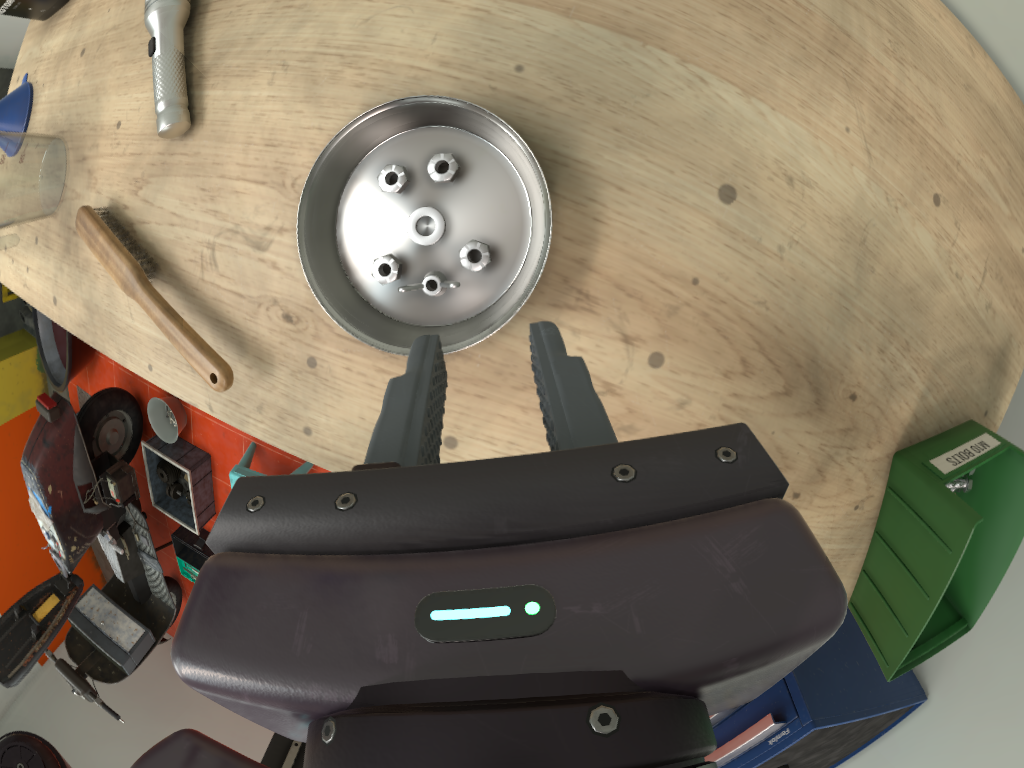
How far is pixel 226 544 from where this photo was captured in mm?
62

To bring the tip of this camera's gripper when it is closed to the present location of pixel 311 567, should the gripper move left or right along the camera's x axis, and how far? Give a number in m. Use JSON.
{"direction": "left", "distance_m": 0.022}

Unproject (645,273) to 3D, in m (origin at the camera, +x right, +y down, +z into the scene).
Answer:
(0.085, -0.070, 0.252)

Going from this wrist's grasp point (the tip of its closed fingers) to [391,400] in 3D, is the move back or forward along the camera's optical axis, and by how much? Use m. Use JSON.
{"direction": "back", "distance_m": 0.042}

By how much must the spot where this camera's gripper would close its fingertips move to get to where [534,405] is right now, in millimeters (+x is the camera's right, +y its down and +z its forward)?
(25, 28, 126)

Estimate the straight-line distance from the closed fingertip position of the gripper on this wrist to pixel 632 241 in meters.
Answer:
0.141

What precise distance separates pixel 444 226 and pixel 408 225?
0.023 metres

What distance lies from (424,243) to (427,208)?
21mm

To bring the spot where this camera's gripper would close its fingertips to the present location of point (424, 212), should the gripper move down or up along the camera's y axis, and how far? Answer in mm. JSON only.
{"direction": "up", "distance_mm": 89}

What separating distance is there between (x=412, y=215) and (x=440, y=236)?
2.2cm

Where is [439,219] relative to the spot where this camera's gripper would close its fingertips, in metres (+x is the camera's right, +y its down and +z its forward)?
(-0.033, -0.085, 0.072)

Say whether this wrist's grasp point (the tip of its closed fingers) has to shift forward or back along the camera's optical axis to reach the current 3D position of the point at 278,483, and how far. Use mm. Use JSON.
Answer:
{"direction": "back", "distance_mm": 87}

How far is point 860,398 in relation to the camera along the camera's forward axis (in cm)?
26.6

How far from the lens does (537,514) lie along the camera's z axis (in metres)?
0.066

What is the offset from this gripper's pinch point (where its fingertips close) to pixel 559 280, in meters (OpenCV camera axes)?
(0.040, -0.052, 0.096)

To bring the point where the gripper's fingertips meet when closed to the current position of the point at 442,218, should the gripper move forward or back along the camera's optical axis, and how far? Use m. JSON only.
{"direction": "forward", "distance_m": 0.071}

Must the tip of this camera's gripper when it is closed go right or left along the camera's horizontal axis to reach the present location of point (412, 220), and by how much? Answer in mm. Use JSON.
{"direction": "left", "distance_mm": 50}

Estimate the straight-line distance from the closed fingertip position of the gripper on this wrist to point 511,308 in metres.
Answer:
0.071

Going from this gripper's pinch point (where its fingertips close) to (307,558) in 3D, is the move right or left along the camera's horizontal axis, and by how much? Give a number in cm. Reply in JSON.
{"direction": "left", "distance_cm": 2.4}

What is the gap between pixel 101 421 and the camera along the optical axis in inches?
46.32
